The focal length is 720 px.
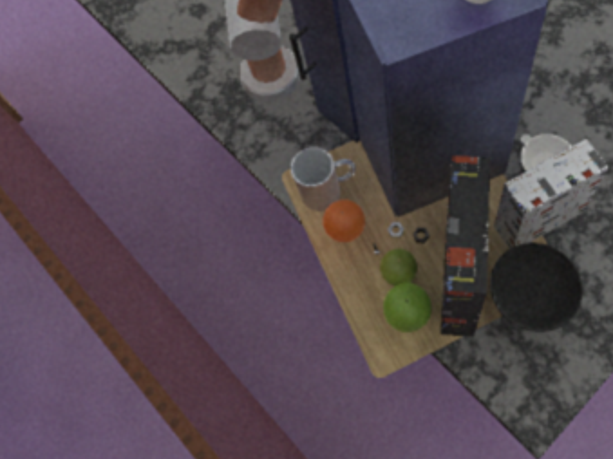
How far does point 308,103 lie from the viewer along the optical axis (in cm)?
144.7

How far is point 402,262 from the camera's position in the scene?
4.063ft

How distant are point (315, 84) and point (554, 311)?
0.587 meters

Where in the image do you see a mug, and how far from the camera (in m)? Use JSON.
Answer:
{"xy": [317, 170], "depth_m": 1.365}

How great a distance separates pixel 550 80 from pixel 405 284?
53.3cm

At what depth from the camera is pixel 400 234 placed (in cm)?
130.6

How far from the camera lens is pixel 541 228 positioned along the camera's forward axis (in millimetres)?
1234

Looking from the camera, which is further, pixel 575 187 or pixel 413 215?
pixel 413 215

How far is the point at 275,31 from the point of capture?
4.171 feet

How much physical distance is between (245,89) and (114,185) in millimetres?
1022

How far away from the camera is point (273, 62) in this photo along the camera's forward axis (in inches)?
54.44

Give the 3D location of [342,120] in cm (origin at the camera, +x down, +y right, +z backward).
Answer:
(-20.7, 6.8, -135.5)

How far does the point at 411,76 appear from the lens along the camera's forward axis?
906mm

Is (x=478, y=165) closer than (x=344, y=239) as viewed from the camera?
Yes

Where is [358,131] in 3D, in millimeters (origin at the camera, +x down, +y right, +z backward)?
(-187, 99, -1357)

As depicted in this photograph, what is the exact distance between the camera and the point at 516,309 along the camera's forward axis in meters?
1.236

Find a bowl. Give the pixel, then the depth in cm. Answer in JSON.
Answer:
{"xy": [536, 286], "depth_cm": 124.6}

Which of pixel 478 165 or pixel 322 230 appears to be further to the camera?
pixel 322 230

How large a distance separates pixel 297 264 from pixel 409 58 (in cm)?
135.2
